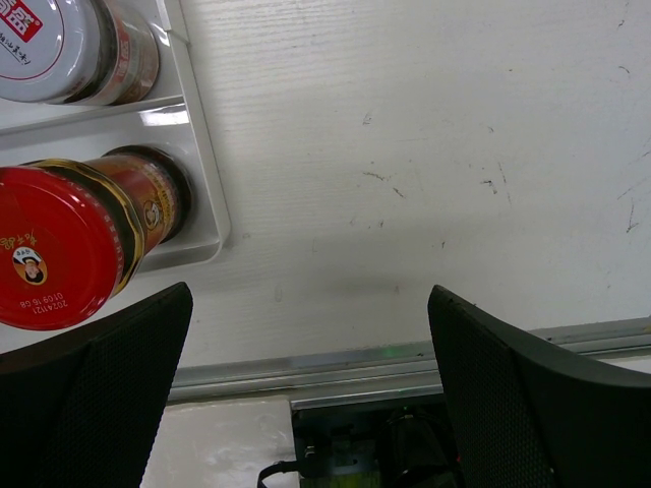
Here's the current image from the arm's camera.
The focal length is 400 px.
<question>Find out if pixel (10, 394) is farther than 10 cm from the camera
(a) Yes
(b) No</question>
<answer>b</answer>
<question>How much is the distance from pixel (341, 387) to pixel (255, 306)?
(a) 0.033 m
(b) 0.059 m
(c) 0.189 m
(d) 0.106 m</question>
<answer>d</answer>
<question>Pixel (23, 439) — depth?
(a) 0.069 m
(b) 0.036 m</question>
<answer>a</answer>
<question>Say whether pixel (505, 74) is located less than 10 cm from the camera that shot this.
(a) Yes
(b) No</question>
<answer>b</answer>
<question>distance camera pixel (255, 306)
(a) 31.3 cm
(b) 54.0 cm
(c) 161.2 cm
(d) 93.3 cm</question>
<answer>a</answer>
